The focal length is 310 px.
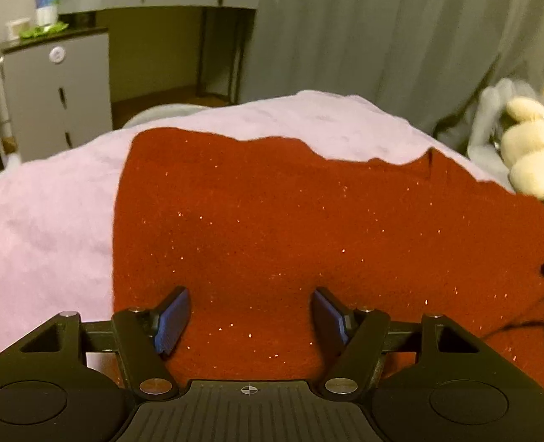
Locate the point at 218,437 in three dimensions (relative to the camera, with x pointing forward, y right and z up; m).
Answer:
(0.046, -0.009, -0.039)

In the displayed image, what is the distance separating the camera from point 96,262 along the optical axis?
173mm

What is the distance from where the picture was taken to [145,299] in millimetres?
144

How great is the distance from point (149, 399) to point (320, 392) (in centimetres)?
3.7

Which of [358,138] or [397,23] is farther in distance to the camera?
[397,23]

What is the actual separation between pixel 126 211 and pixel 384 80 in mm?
1179

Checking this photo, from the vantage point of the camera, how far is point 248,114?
383 millimetres

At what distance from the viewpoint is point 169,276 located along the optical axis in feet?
0.508

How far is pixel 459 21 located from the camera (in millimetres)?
788

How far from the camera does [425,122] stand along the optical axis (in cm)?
104.0

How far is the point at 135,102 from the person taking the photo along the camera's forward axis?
1.514 meters

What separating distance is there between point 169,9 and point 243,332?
1.729 metres

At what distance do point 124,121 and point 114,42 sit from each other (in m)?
0.417

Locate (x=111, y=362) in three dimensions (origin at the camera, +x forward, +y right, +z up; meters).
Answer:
(0.121, -0.073, -0.066)

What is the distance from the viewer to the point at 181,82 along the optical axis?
1687mm

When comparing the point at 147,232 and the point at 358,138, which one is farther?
the point at 358,138

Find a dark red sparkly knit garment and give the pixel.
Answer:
(289, 227)

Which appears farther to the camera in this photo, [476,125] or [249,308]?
[476,125]
